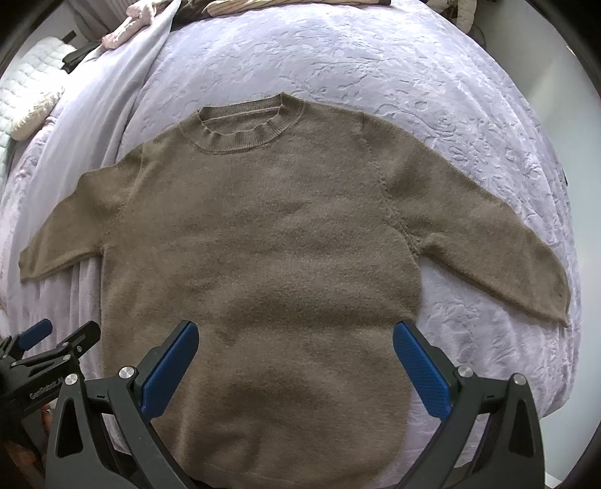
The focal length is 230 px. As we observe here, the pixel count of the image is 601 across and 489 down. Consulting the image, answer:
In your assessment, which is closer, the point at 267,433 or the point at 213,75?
the point at 267,433

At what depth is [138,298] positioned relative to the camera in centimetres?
23.0

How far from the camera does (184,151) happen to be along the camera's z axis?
267mm

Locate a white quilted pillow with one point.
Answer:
(26, 98)

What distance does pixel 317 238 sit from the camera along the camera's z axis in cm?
23.0

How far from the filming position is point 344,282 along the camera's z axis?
217 millimetres

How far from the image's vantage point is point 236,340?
8.25 inches

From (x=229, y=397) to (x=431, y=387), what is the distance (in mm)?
194

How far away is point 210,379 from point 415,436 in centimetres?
23.6

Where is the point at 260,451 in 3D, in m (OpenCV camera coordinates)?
(-0.037, 0.210, 0.180)

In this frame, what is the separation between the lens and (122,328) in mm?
222

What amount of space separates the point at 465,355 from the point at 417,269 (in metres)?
0.121

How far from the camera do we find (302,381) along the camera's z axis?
0.642 ft

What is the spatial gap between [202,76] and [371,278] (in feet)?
1.406

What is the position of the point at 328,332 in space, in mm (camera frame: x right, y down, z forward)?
(31, 73, 209)

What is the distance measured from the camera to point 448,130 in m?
0.237

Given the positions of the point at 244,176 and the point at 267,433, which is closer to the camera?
the point at 267,433

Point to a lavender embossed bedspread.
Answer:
(375, 63)
